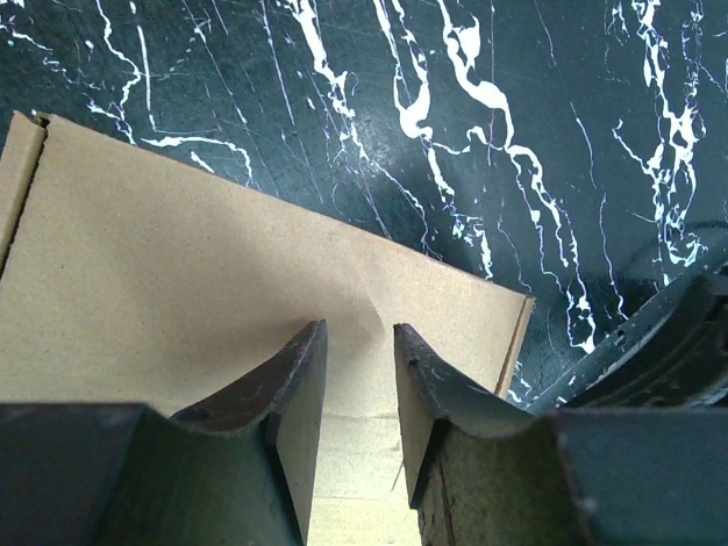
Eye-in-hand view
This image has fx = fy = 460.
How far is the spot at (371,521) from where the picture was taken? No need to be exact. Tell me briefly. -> Along the camera's viewing axis, the spot at (371,521) is 0.17 metres out.
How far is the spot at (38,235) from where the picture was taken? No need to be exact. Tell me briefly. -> Along the camera's viewing axis, the spot at (38,235) is 0.11 metres out.
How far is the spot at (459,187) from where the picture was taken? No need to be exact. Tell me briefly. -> Along the camera's viewing axis, the spot at (459,187) is 0.23 metres out.
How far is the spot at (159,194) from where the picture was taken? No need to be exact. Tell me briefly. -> Along the camera's viewing axis, the spot at (159,194) is 0.12 metres out.
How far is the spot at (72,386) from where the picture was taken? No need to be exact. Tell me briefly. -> Along the camera's viewing axis, the spot at (72,386) is 0.12 metres out.
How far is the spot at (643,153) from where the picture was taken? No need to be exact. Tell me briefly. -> Along the camera's viewing axis, the spot at (643,153) is 0.29 metres out.
